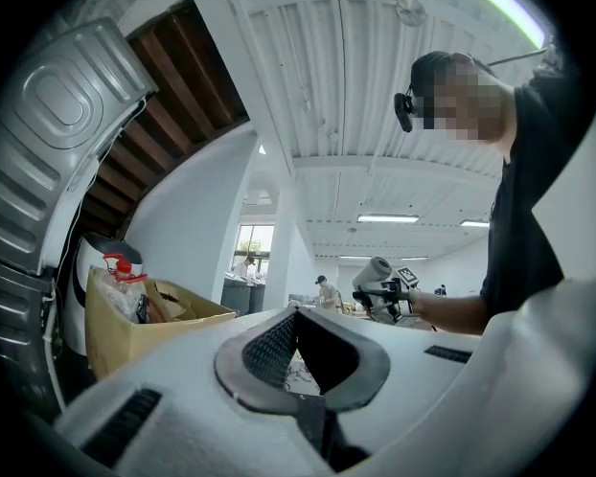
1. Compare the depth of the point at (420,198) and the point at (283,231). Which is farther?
the point at (420,198)
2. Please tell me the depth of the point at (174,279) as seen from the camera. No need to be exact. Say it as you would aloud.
eighty-five centimetres
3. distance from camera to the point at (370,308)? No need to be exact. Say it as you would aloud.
thirty-five centimetres
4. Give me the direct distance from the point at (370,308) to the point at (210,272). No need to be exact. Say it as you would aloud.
eighty-eight centimetres
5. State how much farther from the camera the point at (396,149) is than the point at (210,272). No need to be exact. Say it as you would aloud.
sixty-four centimetres
